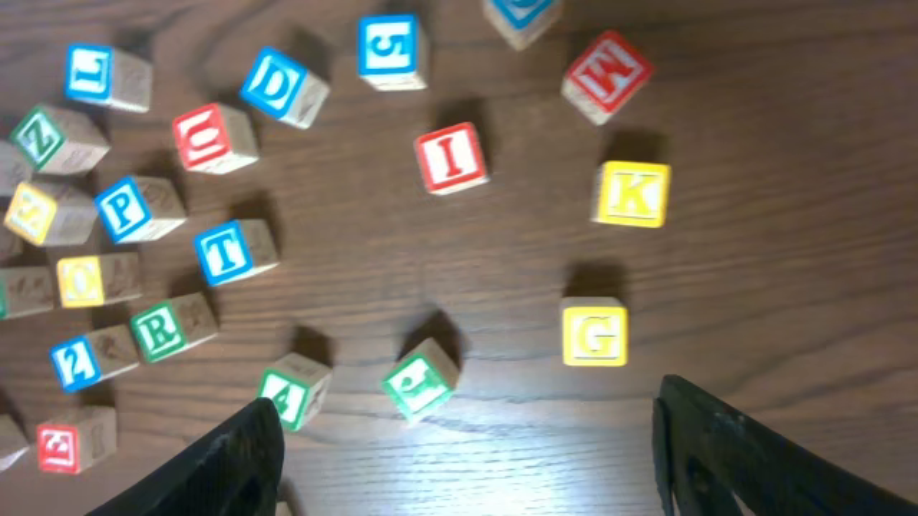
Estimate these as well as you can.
[request] Relative to the yellow cube at x=633, y=192, is a rightward gripper move in the camera view a move away from or toward it?
[reply] toward
[request] If this photo were cropped to just its right half, would most of the yellow cube at x=633, y=192 survive the crop?
[reply] yes
[request] Compared with the yellow block at x=78, y=270, does the yellow cube at x=633, y=192 have more room between it and the photo's bottom edge?
[reply] yes
[request] If the red-lettered cube at x=448, y=149 tows the yellow block at x=78, y=270 behind it, which way is the pair heading in the image, left or right?
[reply] right
[request] When the yellow block at x=78, y=270 is pulled away from the red-lettered cube at x=448, y=149, which side of the yellow block at x=78, y=270 goes first, left or right?
[reply] left
